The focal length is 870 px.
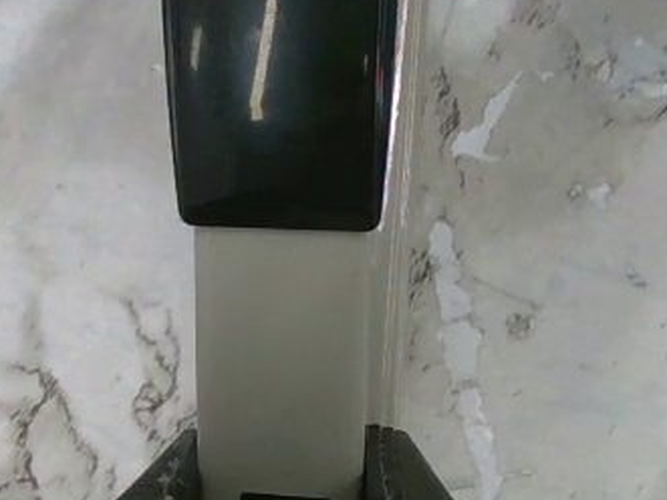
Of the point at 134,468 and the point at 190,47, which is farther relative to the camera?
the point at 134,468

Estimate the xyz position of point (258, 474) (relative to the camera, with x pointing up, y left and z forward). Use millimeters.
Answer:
(-32, 10, 121)

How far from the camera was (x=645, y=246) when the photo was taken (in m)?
0.179

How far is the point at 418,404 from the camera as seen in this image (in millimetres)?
181

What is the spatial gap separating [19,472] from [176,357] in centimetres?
4.3

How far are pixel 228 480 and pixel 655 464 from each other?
105mm

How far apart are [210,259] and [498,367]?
0.089 meters

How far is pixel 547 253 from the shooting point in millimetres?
179

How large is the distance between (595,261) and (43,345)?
11.5cm

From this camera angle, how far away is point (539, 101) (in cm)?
17.7

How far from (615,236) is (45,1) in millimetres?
123

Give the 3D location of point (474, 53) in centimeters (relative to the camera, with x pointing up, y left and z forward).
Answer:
(3.8, -2.8, 17.6)

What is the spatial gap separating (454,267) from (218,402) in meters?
0.076

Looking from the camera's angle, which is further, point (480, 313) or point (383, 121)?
point (480, 313)

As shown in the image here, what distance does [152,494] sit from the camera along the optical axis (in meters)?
0.107

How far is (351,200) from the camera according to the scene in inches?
4.14

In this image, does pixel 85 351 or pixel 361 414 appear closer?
pixel 361 414

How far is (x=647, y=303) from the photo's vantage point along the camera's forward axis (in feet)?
0.590

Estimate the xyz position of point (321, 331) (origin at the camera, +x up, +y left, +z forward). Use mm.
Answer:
(-11, 2, 113)

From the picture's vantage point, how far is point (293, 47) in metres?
0.101

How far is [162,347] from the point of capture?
0.181m
